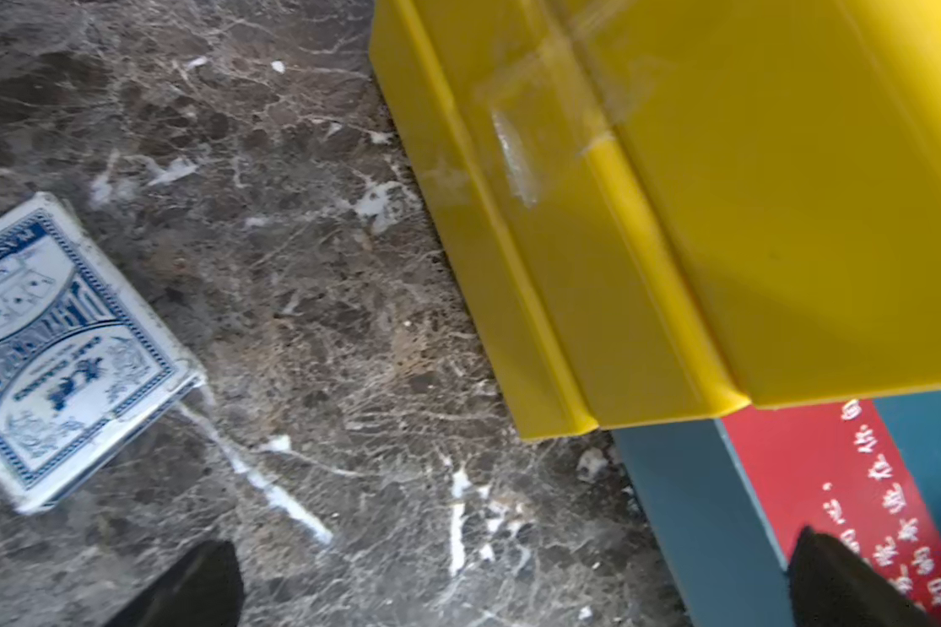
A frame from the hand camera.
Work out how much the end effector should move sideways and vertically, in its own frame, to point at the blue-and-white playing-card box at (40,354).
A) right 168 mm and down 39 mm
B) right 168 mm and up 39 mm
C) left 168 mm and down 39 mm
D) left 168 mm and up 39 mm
C
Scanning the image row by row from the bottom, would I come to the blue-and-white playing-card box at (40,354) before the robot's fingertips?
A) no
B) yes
A
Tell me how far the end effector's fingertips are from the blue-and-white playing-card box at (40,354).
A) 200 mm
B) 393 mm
A
